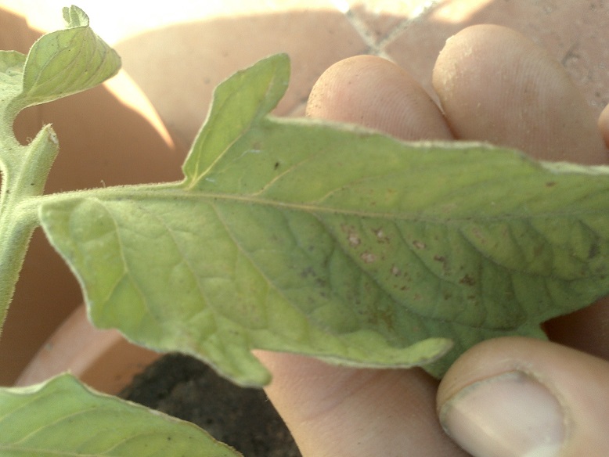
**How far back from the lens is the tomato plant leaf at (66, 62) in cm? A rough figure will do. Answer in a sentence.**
I'd say 11 cm.

